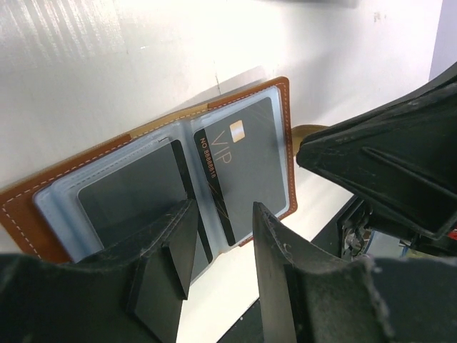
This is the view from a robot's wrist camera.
Direction to move the gripper sideways, toward the brown card holder located at (153, 146): left.
Horizontally in the image, the black card located at (246, 168) is, relative to the brown card holder located at (153, 146), to the right.
